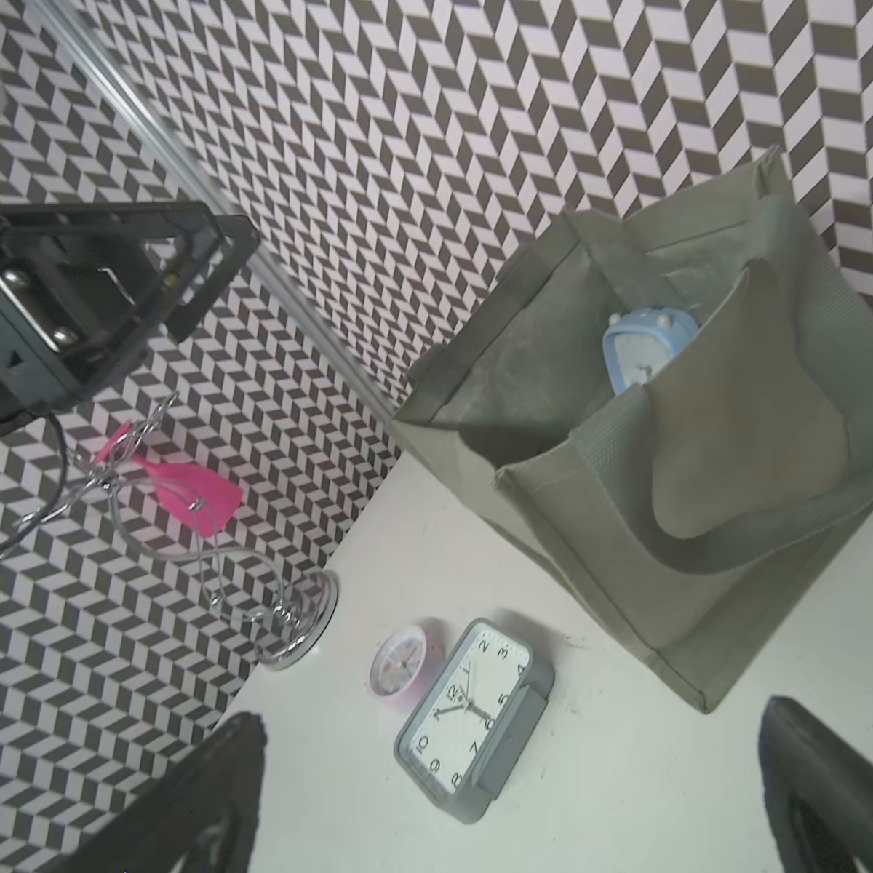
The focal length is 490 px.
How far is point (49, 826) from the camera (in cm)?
59.8
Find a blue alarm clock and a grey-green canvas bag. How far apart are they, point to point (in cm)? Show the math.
Blue alarm clock: pixel (647, 354), depth ≈ 38.8 cm
Grey-green canvas bag: pixel (730, 423), depth ≈ 24.6 cm
Gap in the image plane ≈ 5.8 cm
Depth gap = 38.8 − 24.6 = 14.2 cm
Total distance = √(gap in the image plane² + depth gap²) = √(5.8² + 14.2²) = 15.3 cm
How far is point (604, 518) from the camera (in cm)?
24.8
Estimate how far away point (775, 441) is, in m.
0.260
